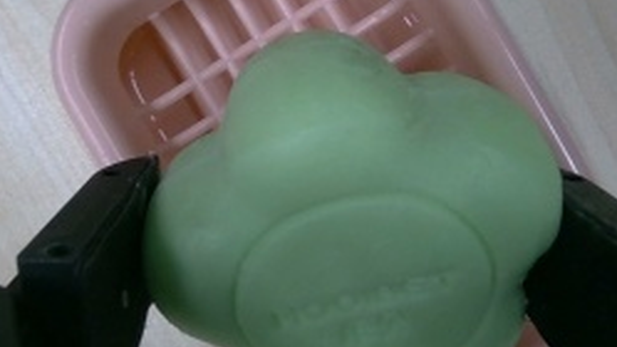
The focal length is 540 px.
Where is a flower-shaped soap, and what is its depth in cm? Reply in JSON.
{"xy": [355, 216], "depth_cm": 7.0}
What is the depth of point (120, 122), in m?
0.11
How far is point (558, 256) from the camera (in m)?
0.08
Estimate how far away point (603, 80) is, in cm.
13.8
